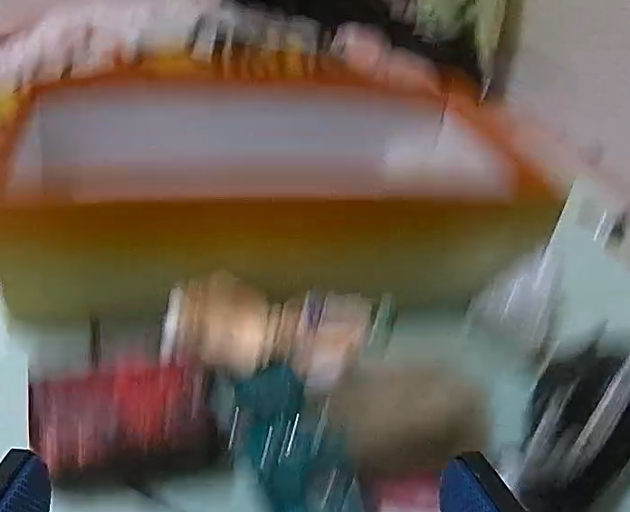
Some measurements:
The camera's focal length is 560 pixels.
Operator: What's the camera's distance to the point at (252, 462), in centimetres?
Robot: 15.4 cm.
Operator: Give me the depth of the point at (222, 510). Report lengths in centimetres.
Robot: 15.6 cm.
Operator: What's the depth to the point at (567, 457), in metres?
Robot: 0.141 m.
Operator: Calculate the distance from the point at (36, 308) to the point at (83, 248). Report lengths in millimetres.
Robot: 36 mm.
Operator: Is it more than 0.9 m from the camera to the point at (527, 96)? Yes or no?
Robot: Yes.
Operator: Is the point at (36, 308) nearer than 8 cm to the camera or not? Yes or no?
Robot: No.
